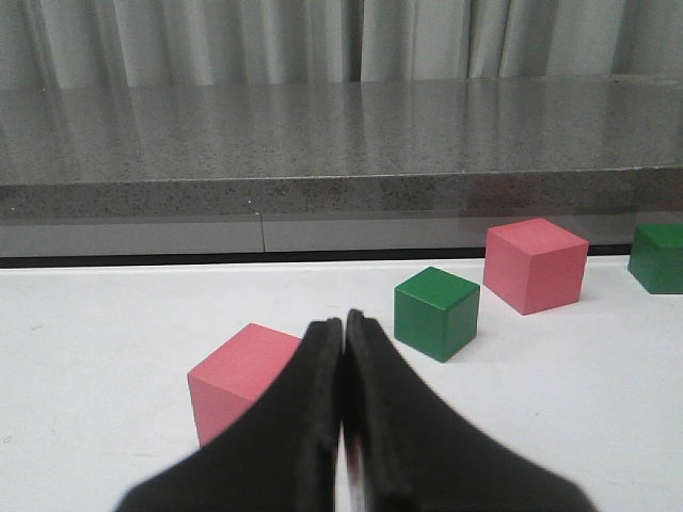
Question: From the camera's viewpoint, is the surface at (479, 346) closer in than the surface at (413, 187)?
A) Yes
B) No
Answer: A

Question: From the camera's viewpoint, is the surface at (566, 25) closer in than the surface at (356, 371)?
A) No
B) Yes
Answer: A

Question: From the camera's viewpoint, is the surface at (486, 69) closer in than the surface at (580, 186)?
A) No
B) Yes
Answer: A

